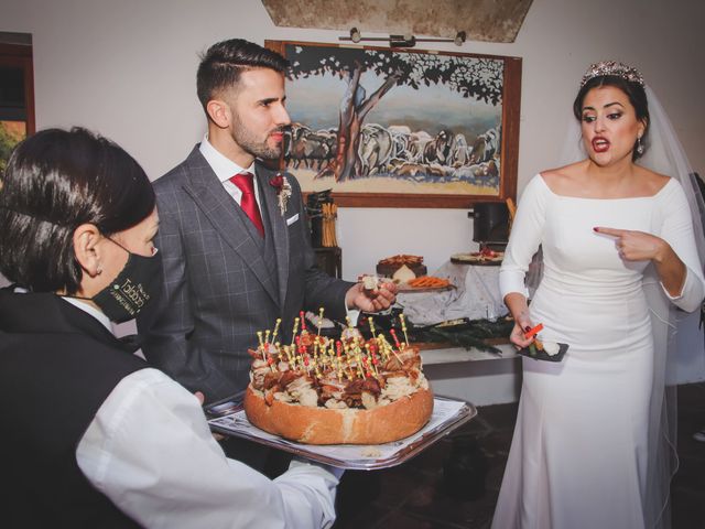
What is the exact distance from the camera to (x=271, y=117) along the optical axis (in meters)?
2.13

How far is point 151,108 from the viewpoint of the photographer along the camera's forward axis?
162 inches

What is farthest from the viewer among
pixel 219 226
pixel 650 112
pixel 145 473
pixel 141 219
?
pixel 650 112

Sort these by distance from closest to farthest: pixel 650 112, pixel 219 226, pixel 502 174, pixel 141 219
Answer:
pixel 141 219 → pixel 219 226 → pixel 650 112 → pixel 502 174

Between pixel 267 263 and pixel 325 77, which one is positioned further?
pixel 325 77

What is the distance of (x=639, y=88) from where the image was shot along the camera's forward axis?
2.40m

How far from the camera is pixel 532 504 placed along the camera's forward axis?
2.49 metres

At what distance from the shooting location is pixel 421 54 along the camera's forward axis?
4.49m

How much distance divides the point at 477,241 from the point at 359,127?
1399mm

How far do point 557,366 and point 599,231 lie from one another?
673mm

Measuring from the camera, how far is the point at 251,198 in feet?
7.19

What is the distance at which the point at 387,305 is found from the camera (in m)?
2.16

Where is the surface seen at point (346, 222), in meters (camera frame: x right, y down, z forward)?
(-0.05, -0.36, 4.55)

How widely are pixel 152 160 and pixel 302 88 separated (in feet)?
4.27

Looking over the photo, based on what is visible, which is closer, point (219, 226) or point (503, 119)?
point (219, 226)

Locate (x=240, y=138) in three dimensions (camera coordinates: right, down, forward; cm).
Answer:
(-44, -49, 211)

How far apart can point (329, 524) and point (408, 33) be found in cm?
407

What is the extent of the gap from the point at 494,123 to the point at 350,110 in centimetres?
130

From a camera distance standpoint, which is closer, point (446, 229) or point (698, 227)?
point (698, 227)

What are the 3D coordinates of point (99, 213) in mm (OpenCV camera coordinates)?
(-486, -99, 1034)

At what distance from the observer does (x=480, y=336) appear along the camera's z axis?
386 centimetres

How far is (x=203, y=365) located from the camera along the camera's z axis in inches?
74.4

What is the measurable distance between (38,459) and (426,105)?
4.17 m
